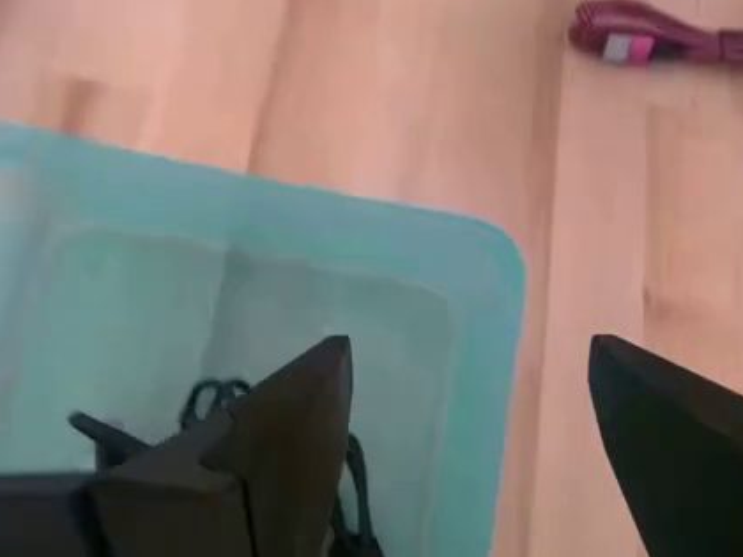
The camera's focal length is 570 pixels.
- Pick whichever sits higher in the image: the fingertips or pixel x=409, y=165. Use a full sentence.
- Pixel x=409, y=165 is higher in the image.
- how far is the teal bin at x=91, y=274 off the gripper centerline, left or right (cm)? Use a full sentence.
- The lateral offset of the teal bin at x=91, y=274 from the gripper fingertips is 14.4 cm to the left.
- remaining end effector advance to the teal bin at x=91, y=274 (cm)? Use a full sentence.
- The forward distance from the fingertips along the tool axis to the teal bin at x=91, y=274 is 11.5 cm.
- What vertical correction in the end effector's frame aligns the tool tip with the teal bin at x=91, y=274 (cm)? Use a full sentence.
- The gripper's vertical error to the teal bin at x=91, y=274, expressed in its own frame, is 2.6 cm down.
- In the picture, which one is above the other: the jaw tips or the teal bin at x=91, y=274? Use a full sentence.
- In the picture, the teal bin at x=91, y=274 is above the jaw tips.
